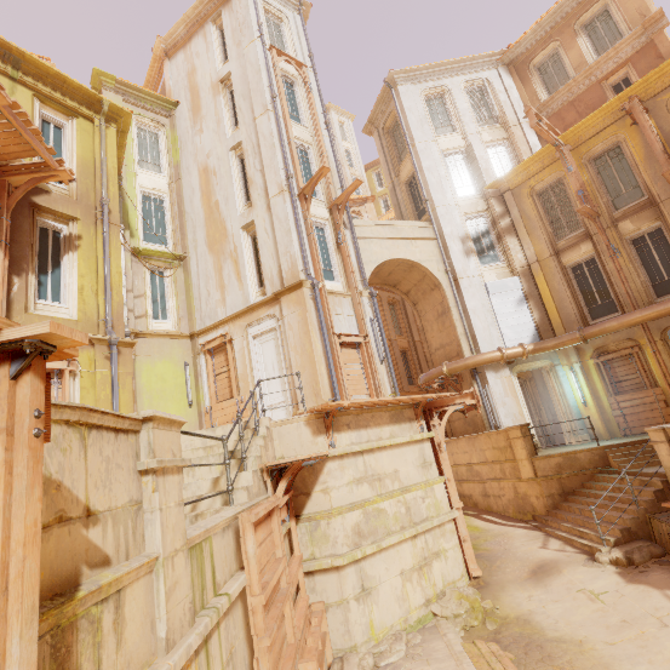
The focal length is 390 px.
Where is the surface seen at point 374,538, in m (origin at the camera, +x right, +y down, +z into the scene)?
(0.92, 4.69, 8.83)

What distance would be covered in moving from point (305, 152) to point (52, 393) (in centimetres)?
1339

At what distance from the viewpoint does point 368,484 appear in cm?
938

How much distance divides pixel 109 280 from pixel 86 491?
10.3 meters

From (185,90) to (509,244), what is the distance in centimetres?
1729

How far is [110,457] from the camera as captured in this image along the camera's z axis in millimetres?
2603

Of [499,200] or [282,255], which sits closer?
[282,255]

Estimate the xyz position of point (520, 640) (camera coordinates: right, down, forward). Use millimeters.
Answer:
(3700, 6108, 7702)

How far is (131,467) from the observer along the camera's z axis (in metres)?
2.83

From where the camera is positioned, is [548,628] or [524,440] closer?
[548,628]

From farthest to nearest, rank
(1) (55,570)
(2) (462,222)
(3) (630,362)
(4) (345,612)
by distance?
(2) (462,222) > (3) (630,362) > (4) (345,612) > (1) (55,570)

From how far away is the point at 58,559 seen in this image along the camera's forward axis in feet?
6.46

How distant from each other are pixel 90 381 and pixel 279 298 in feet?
20.5

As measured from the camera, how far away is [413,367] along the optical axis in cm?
2869

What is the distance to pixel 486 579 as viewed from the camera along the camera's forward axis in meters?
10.1

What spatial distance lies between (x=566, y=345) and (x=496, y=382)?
9.95 feet

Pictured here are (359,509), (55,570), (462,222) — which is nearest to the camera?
(55,570)

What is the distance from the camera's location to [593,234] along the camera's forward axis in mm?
16272

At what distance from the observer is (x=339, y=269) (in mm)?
15179

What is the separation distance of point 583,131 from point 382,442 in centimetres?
1588

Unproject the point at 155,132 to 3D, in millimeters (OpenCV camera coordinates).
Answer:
(-8761, -9855, 18939)

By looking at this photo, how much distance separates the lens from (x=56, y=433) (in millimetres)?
2140

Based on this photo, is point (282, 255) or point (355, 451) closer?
point (355, 451)
